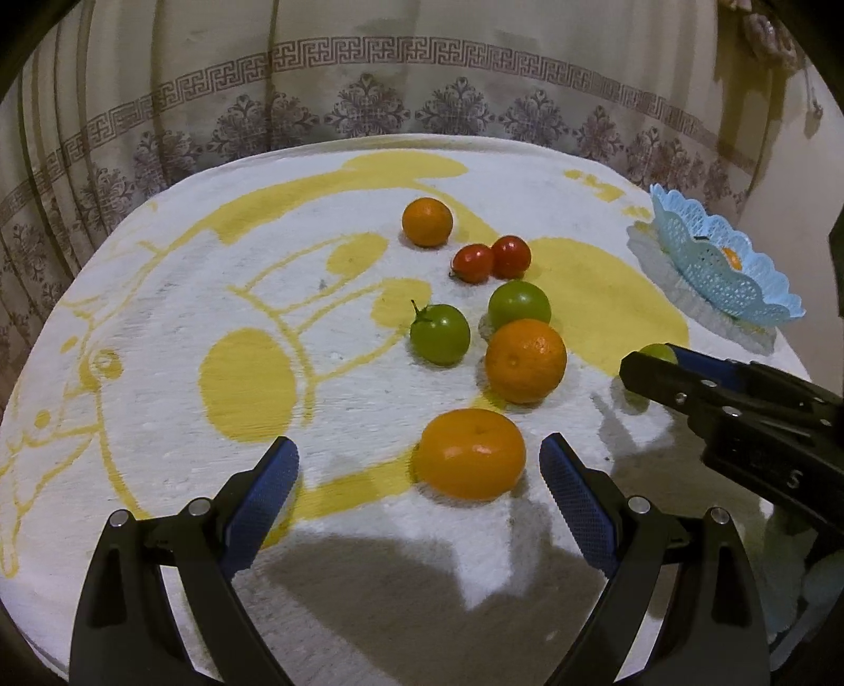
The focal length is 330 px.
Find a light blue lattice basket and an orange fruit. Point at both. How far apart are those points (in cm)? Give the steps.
Light blue lattice basket: pixel (678, 232), depth ≈ 19.5 cm
Orange fruit: pixel (526, 353), depth ≈ 13.7 cm
Offset in the image plane ≈ 20.0 cm
Depth offset = 19.5 − 13.7 = 5.8 cm
Straight-line distance = √(offset in the image plane² + depth offset²) = √(20.0² + 5.8²) = 20.8 cm
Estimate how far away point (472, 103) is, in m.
0.438
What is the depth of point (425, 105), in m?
0.427
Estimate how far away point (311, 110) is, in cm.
38.8
